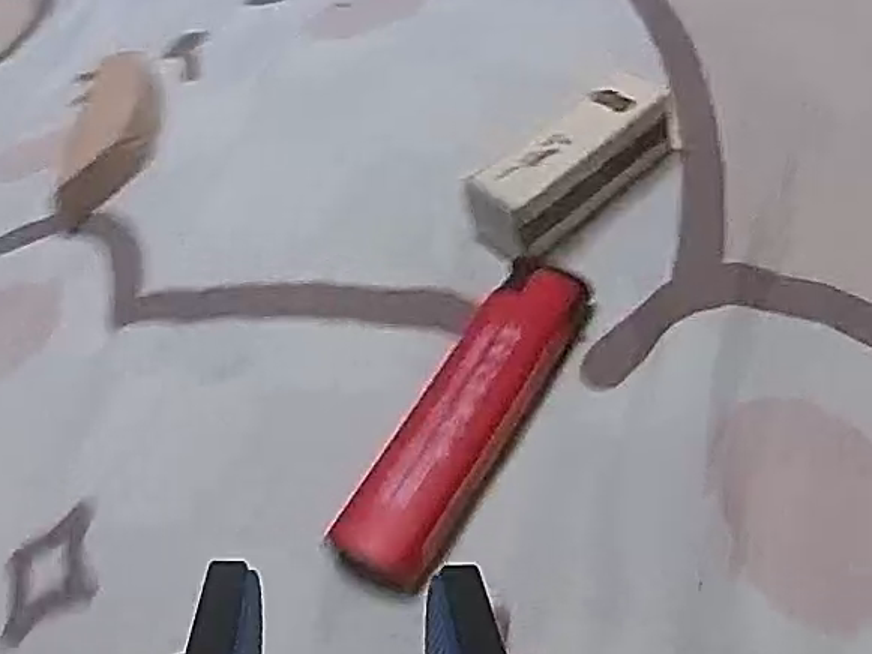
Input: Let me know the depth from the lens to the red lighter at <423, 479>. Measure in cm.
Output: About 17.4cm
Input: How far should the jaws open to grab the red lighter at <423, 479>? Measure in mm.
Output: About 20mm
